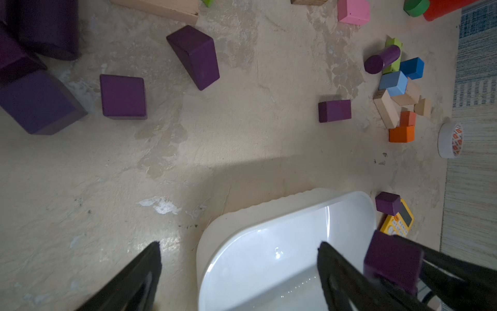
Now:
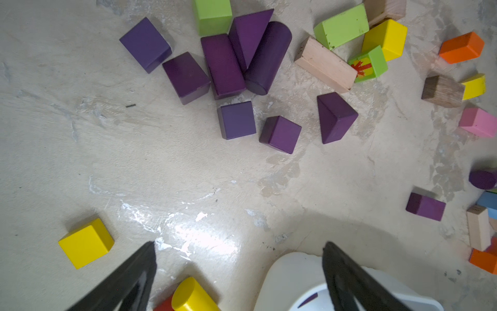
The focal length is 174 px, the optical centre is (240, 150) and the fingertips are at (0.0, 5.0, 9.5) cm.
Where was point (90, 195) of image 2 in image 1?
out of view
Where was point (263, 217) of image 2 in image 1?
[165, 200]
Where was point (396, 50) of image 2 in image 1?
out of view
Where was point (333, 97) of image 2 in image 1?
[185, 31]
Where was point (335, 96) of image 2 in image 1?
[187, 29]
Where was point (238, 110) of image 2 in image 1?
[22, 88]
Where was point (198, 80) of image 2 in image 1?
out of view
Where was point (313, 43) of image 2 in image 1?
out of view
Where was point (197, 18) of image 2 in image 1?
out of view
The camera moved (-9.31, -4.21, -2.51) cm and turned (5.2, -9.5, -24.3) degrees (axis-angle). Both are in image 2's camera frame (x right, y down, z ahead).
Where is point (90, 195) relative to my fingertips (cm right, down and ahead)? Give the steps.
Match in image 1: out of view, so can't triangulate
Estimated depth ≈ 16.8 cm
Right of the camera ≈ -14.4 cm
Down from the camera ≈ 4.0 cm
Offset = (right, down, depth) - fingertips = (-14.4, 4.0, 16.8) - (0.0, 5.0, 9.5) = (-14.4, -1.0, 7.3) cm
If I closed now, would that point be between the fingertips? no
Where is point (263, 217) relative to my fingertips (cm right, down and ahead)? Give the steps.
Match in image 1: (165, 200)
Lens distortion: small
With the camera's turn undone = (165, 200) rotated by (-5.2, 9.5, 24.3) degrees = (179, 185)
Disparity in x = 179 - 263 = -84 px
Pixels from centre = 179 - 240 = -61 px
Depth = (focal length * move right - pixels from centre * move ahead) / disparity = (174 * (-9.31) - (-61) * (-2.51)) / (-84) = (-1619.94 - 153.11) / (-84) = -1773.05 / (-84) = 21.1 cm
Right of the camera ≈ 2.8 cm
Down from the camera ≈ 7.5 cm
Offset = (right, down, depth) - fingertips = (2.8, 7.5, 21.1) - (0.0, 5.0, 9.5) = (2.8, 2.5, 11.6) cm
If I closed now, would that point be between the fingertips? no
